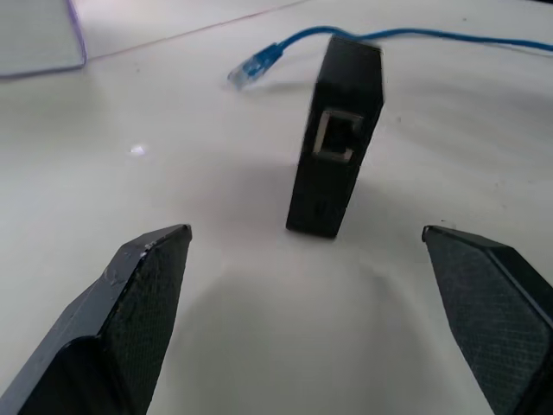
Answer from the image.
distance camera the spot at pixel (340, 98)
A rough figure will do.

about 9 cm

Please report the distance between the lens and the spot at pixel (411, 320). A rough figure will do.

about 10 cm

Is the spot at pixel (366, 271) or is the spot at pixel (54, 85) the farther one from the camera?

the spot at pixel (54, 85)

Of the spot at pixel (125, 385) and the spot at pixel (334, 180), which has the smaller depth?

the spot at pixel (125, 385)

How far does the camera sit from the spot at pixel (242, 357)? A rough figure will do.

about 9 cm

